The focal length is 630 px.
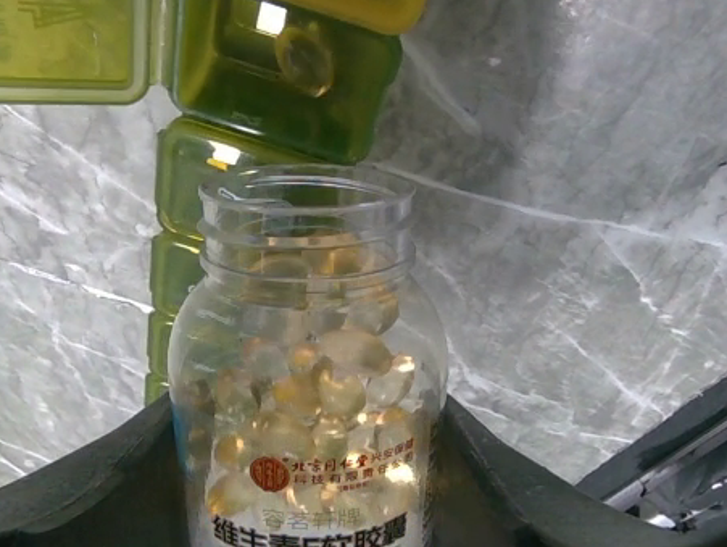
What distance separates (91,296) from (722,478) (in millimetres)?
228

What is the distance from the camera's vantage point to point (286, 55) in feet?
0.383

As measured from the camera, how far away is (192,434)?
0.106 m

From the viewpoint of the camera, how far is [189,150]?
126 millimetres

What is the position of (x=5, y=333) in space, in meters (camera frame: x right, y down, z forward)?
(-0.128, 0.021, 0.219)

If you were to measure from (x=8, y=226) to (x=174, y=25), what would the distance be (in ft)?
0.334

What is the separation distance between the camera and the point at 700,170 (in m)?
0.142

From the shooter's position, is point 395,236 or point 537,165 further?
point 537,165

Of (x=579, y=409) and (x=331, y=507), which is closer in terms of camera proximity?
(x=331, y=507)

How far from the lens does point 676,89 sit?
0.131m

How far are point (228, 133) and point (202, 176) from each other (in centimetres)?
1.1

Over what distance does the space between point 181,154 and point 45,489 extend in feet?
0.233

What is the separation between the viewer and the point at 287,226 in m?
0.103

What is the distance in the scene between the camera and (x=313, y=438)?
0.321 ft

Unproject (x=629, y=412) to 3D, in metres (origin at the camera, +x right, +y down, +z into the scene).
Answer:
(0.087, 0.045, 0.205)

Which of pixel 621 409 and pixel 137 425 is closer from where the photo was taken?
pixel 137 425

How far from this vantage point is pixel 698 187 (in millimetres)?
145

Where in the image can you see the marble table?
[637, 173]

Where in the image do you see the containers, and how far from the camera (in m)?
(284, 66), 0.119 m
